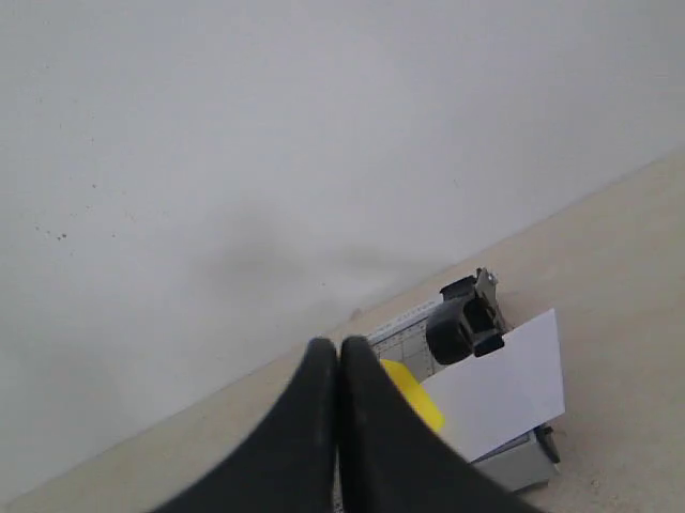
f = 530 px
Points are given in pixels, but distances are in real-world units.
The direct distance between point (244, 259) and point (118, 53) works out to 298 mm.
A string stretched from point (515, 269) to point (138, 306) would measure 531 mm.
From the viewpoint of this photo, point (515, 269) is 609 mm away.
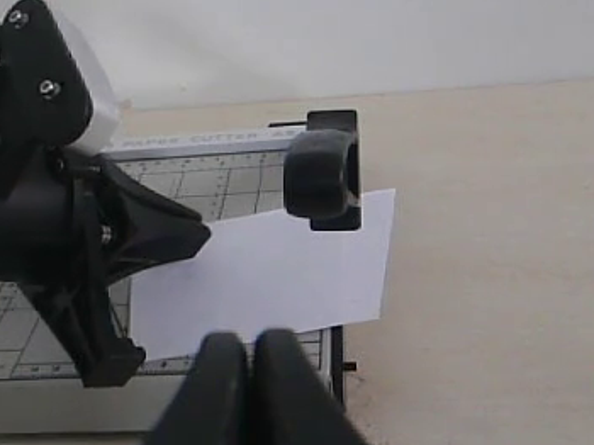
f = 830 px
The direct distance between point (268, 73) and point (369, 410) works out to 361 mm.
A string stretched from point (126, 133) to point (209, 14) would measure 118 mm.
From the viewpoint of this photo, point (369, 410) is 398 mm away.
